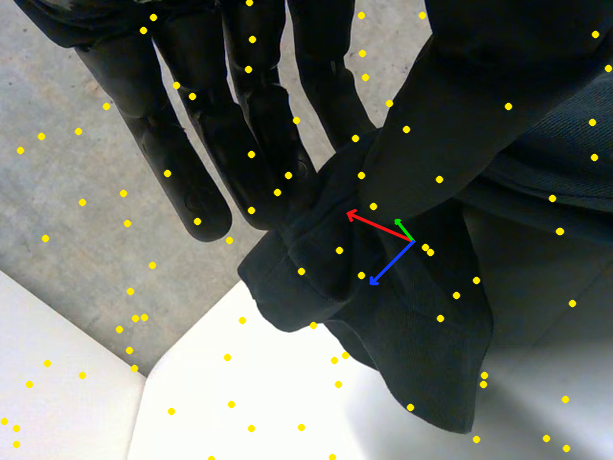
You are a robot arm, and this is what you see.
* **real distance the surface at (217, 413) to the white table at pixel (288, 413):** 12.2 centimetres
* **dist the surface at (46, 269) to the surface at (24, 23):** 38.5 centimetres
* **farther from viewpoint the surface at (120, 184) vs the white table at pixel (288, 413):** the surface at (120, 184)
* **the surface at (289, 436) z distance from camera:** 37.6 centimetres
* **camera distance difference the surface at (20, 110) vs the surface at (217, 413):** 11.1 centimetres
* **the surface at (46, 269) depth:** 63.5 centimetres
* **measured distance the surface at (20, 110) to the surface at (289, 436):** 62.0 centimetres
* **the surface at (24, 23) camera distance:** 56.0 centimetres
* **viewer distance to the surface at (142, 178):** 65.1 centimetres
